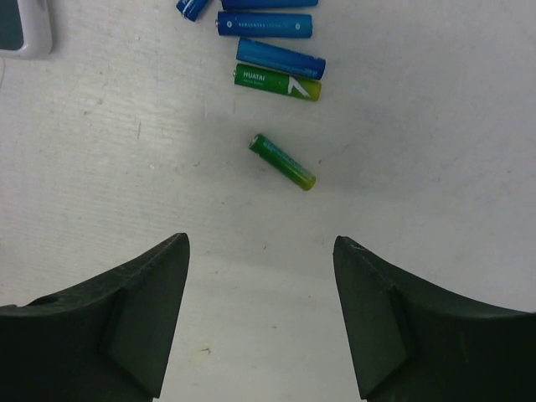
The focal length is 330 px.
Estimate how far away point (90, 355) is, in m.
0.065
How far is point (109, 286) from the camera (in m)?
0.085
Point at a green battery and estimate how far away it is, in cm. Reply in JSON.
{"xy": [261, 146], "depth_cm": 17.8}
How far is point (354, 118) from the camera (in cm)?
18.1
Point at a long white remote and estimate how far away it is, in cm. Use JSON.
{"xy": [25, 20], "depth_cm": 13.6}
